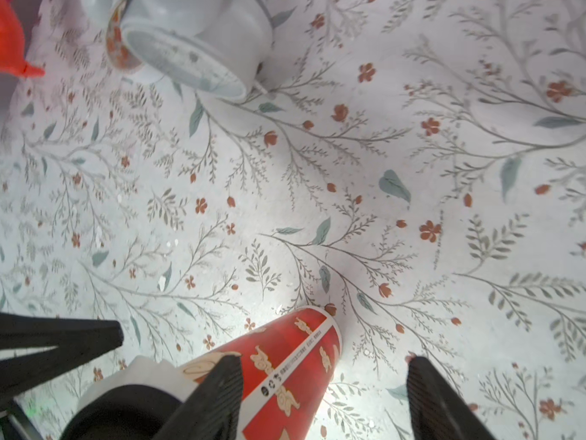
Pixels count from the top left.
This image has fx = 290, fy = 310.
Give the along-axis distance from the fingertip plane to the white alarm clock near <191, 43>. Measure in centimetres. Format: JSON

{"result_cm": 16.5}

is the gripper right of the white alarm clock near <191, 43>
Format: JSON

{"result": true}

